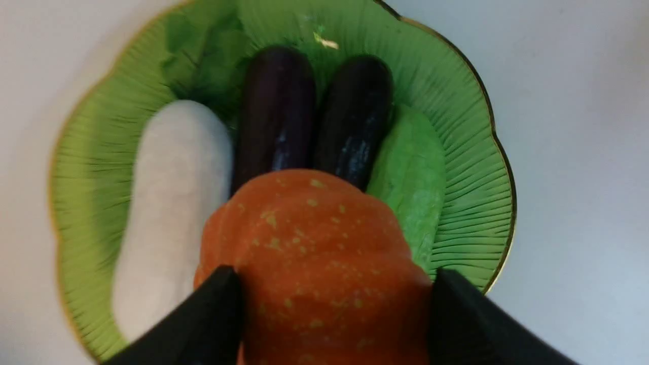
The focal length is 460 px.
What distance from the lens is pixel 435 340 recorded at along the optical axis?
108mm

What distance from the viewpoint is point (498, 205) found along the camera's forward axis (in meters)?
0.262

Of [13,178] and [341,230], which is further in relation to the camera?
[13,178]

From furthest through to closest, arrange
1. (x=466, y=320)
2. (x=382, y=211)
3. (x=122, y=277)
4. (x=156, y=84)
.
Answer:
1. (x=156, y=84)
2. (x=122, y=277)
3. (x=382, y=211)
4. (x=466, y=320)

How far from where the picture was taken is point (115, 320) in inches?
8.50

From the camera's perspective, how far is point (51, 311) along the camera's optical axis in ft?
0.825

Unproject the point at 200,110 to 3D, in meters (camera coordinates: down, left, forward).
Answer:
(-0.040, 0.065, 0.235)

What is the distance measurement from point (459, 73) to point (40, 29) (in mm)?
256

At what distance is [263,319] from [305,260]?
16 millimetres

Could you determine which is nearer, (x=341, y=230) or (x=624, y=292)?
(x=341, y=230)

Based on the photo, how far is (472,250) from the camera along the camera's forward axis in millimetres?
263

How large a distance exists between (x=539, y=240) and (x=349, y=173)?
0.140 m

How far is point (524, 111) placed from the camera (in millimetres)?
312

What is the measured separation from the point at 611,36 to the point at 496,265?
0.200 metres

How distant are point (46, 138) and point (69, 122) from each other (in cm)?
4.2

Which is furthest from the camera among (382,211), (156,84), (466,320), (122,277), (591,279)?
(591,279)

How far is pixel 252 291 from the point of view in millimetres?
106

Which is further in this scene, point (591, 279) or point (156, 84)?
point (591, 279)

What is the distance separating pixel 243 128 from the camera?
246 millimetres

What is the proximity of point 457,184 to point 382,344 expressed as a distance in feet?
0.623

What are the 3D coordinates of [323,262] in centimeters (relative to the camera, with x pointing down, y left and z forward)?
(1.6, 0.1, 10.1)

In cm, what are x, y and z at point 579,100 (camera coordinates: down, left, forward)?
(-6.1, -17.4, 31.7)

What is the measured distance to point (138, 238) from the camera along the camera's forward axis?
0.210 metres
